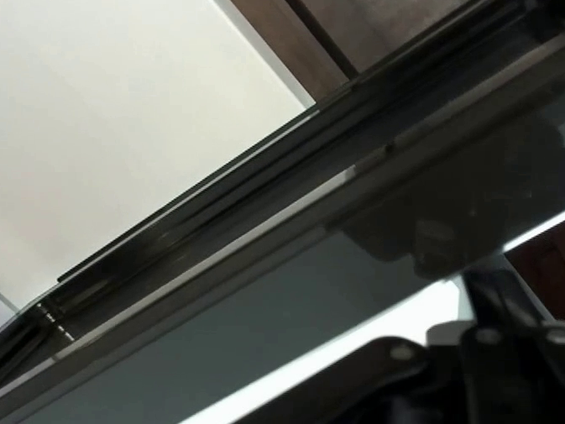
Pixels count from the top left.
Input: How far is the point at 478,334 from me, looking through this camera (centimetres)? A rough figure will do.
Output: 12 centimeters
Input: what is distance of the point at 527,315 to the camera
I need it in centimetres. A rough figure will do.
Output: 13 centimeters
Input: What's the distance between the point at 113,190 and the point at 478,334 (centimetres)? A rough figure will do.
Output: 42 centimeters
Input: depth of the point at 113,190
I need it in centimetres. A rough figure will do.
Output: 51 centimeters
Input: What's the depth of the point at 232,86 in this frame (centimetres)? A rough figure will do.
Output: 46 centimeters
Input: quick q: the point at 143,179 under 20 centimeters from the cam?
Output: No
Input: Compute the depth of the point at 159,175 in camera coordinates. I need it in centimetres. A rough figure will do.
Output: 50 centimeters
Input: What's the camera's distance to the point at 60,169 (centimetres)? A rough figure will do.
Output: 51 centimeters
